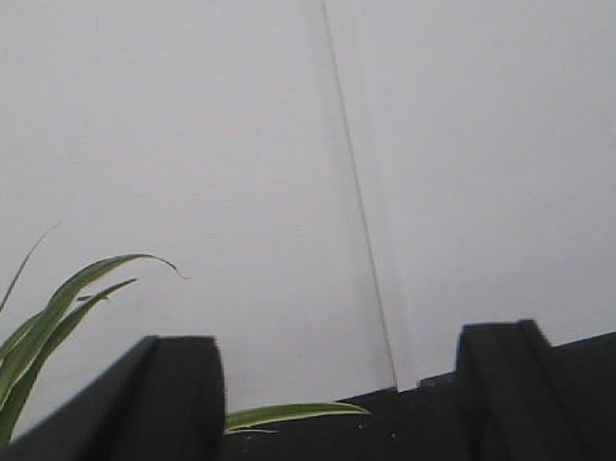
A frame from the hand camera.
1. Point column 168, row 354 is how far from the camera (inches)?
4.4 inches
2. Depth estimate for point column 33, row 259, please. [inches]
28.0 inches
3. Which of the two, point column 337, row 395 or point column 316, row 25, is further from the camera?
Point column 337, row 395
